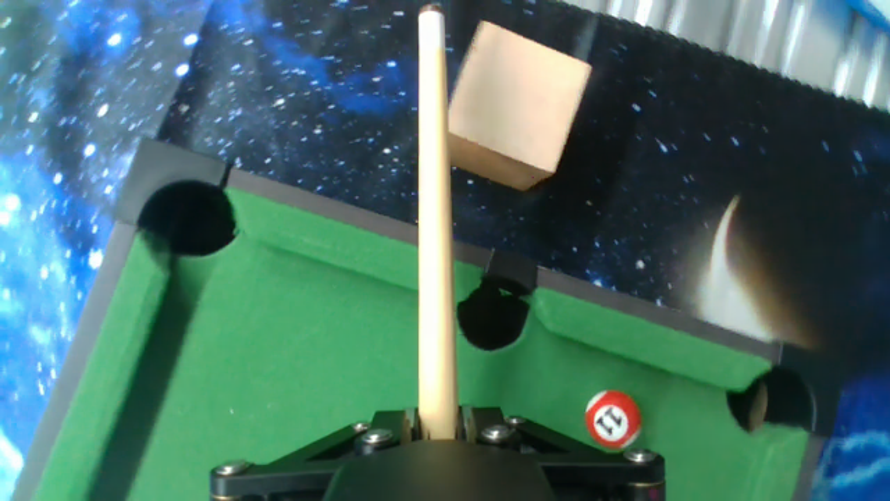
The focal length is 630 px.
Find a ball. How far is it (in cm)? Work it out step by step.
Pixel: (613, 418)
Endpoints: (590, 431), (637, 407)
Size in pixels = √((637 - 590)² + (431 - 407)²) = 53 px
Physical size ≈ 2.4 cm
Distance = focal length · physical size / size in pixels = 630 · 2.4 / 53 = 28.5 cm
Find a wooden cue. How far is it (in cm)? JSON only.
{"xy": [437, 356], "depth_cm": 17.1}
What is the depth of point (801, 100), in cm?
39.1
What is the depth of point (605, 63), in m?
0.374
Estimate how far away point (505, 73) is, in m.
0.304
